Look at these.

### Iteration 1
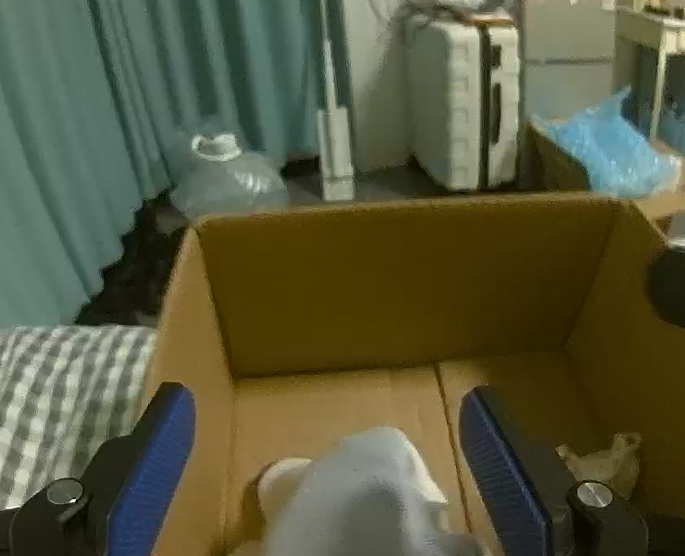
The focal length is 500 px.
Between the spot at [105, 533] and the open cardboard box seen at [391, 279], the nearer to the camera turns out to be the spot at [105, 533].

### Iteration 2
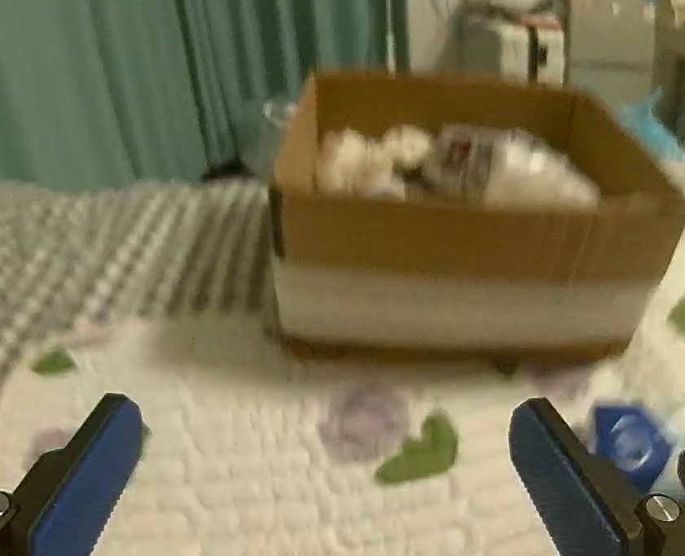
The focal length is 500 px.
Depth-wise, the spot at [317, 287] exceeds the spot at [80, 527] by 15.1 cm.
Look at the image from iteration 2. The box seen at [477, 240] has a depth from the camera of 20.2 cm.
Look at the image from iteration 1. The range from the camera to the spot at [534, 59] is 141.8 cm.
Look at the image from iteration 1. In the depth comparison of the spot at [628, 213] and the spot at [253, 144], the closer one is the spot at [628, 213].
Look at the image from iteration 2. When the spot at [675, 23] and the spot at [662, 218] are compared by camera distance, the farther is the spot at [675, 23].
